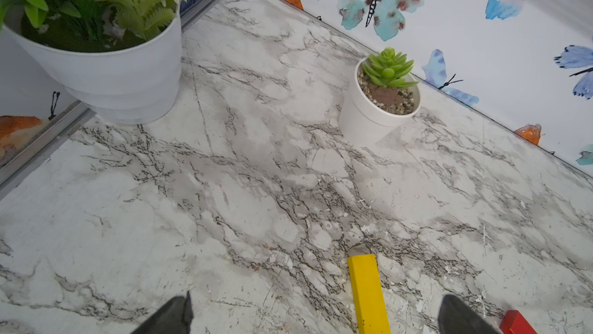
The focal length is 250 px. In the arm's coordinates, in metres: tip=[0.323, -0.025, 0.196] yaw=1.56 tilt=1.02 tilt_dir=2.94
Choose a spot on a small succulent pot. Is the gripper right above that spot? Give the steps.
Small succulent pot: at (367, 121)
Where the gripper would land: (252, 312)
Error right in the image ≈ 0.113 m
Error up in the image ≈ 0.193 m
Image right, in the arm's axes = (cos(yaw), sin(yaw)) = (cos(1.56), sin(1.56)) = (0.011, 1.000)
Image up, in the arm's axes = (-sin(yaw), cos(yaw)) = (-1.000, 0.011)
Move = error right * image right + error up * image up = 0.113 * (0.011, 1.000) + 0.193 * (-1.000, 0.011) = (-0.192, 0.115) m
Goal = tip + move = (0.323, -0.025) + (-0.192, 0.115) = (0.131, 0.090) m
Distance to move = sqrt((-0.192)^2 + 0.115^2) = 0.224 m
Lined up (within 0.02 m)? 0.224 >= 0.02, so no
